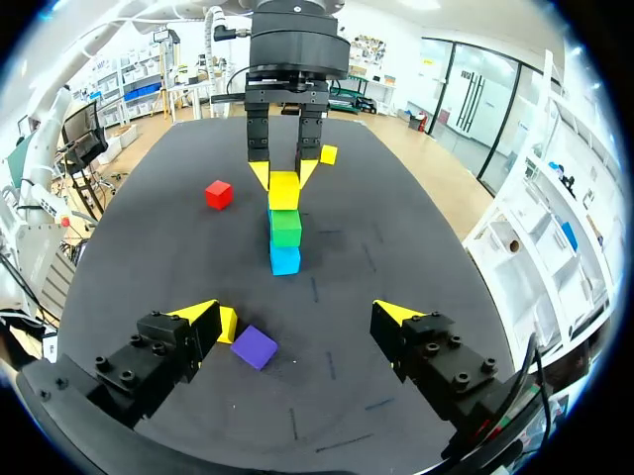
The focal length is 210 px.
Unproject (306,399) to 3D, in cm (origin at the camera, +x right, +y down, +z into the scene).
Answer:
(0.3, 15.7, 14.8)

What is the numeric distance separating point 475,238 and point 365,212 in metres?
1.462

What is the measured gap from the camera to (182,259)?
9.24 inches

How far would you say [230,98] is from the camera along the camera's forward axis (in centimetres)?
14.9

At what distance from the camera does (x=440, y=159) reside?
258.6cm

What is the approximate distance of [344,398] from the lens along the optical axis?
0.494 feet

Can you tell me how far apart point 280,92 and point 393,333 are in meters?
0.190

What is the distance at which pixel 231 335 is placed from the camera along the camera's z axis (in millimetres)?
170

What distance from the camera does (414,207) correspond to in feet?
1.202

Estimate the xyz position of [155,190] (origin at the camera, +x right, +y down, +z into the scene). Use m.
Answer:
(-0.282, -0.076, 0.319)

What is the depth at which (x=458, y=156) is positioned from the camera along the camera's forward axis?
2.876 meters

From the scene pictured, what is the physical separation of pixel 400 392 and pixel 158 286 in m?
0.301

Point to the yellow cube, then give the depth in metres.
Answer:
(285, 190), 0.216 metres

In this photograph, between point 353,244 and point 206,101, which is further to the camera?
point 206,101

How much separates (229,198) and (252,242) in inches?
3.60

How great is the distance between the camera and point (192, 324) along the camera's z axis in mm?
70

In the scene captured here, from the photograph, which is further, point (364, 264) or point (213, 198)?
point (213, 198)

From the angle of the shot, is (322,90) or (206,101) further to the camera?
(206,101)
